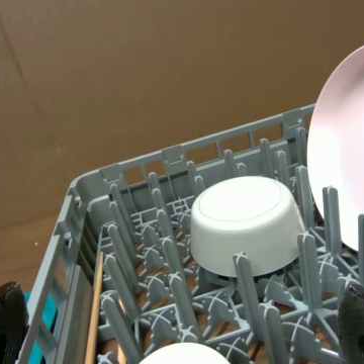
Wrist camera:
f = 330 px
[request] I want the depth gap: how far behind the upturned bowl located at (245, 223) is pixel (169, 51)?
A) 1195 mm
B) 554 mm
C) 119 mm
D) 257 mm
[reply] D
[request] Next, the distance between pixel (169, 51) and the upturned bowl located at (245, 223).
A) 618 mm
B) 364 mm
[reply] B
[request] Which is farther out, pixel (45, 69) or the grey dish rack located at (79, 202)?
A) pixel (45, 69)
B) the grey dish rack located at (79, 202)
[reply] A
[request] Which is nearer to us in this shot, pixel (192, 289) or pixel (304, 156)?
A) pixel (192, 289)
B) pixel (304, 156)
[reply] A
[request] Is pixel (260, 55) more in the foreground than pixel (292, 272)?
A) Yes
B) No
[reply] B
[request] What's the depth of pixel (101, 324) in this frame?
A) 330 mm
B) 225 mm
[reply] A
